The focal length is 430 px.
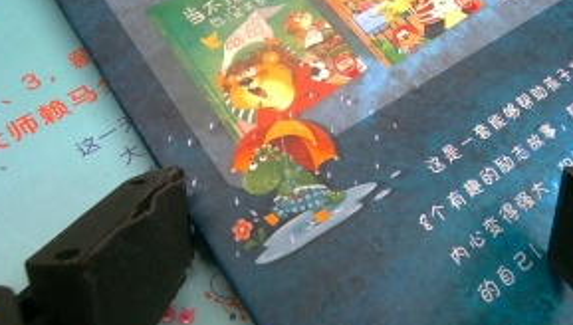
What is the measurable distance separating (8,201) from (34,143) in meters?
0.016

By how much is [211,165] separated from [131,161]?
0.065 ft

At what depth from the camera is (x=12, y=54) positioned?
0.410ft

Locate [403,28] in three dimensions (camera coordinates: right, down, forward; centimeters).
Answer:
(3.2, -3.7, 11.5)

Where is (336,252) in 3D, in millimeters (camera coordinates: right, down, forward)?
(11, 19, 90)

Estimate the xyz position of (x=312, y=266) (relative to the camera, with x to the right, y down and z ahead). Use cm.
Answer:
(0.6, 2.2, 8.9)

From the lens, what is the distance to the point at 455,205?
9.2 cm

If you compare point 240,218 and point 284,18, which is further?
point 284,18

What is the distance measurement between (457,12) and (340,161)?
2.33 inches

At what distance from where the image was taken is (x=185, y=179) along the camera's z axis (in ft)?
0.321

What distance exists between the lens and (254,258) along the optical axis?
90 mm

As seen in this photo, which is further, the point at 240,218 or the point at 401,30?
the point at 401,30

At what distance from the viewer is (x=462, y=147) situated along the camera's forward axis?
98 mm

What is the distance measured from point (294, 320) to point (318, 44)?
0.068 meters

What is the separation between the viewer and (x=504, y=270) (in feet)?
0.283

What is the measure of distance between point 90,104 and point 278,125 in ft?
0.163

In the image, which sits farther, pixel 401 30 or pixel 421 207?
pixel 401 30

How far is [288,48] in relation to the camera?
112 mm

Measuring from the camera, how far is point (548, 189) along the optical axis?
93mm

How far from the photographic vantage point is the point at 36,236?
10.3 centimetres

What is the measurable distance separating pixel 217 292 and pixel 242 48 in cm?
6.0
